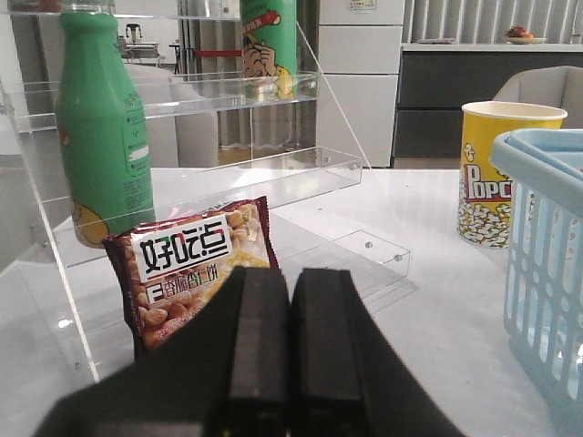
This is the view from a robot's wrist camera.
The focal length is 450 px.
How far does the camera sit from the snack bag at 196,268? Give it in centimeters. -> 36.0
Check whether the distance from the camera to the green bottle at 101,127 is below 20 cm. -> nope
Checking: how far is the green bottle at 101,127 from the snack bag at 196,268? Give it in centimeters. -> 12.9
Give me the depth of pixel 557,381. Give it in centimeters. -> 32.9
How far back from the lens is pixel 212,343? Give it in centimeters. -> 8.0
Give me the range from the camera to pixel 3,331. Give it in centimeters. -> 42.9
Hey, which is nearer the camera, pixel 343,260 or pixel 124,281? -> pixel 124,281
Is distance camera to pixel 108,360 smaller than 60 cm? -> yep
